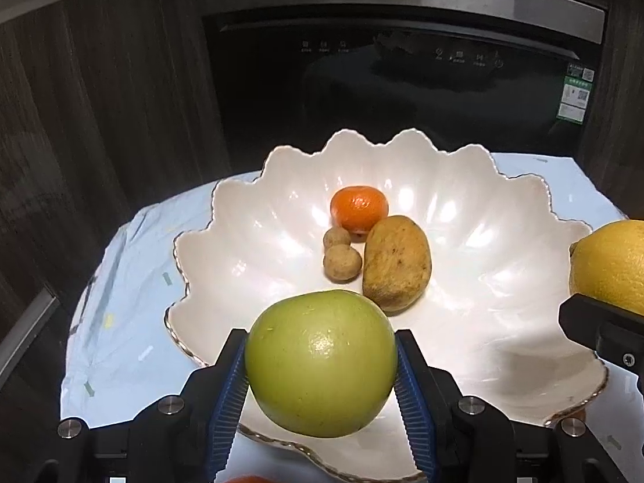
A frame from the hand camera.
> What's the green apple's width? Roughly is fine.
Maybe 4 centimeters.
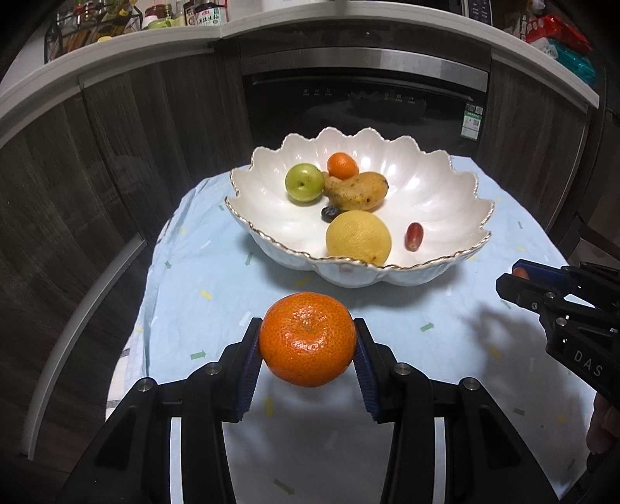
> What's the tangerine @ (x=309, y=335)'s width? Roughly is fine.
Maybe 4 centimeters.
